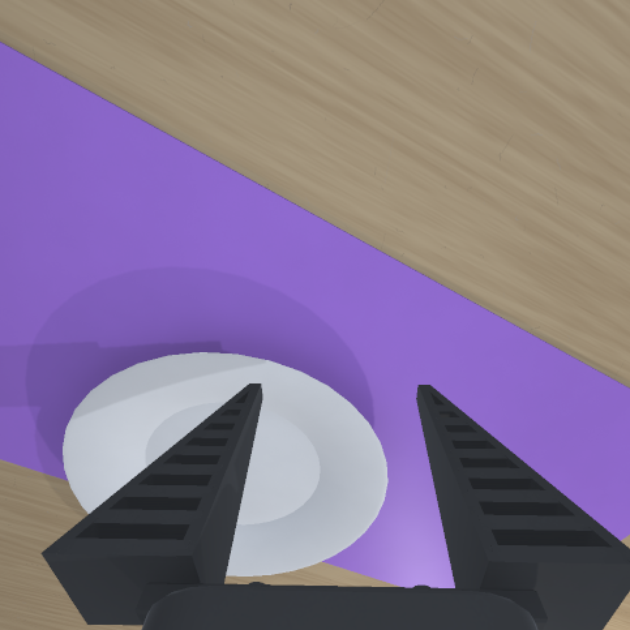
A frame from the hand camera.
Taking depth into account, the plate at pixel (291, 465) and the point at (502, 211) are 202 millimetres apart.
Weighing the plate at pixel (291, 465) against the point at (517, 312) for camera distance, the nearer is the point at (517, 312).
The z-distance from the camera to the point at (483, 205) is 170 millimetres.
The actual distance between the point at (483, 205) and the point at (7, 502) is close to 381 millimetres.
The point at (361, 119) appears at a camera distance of 155 millimetres.
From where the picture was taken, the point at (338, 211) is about 174 millimetres away.
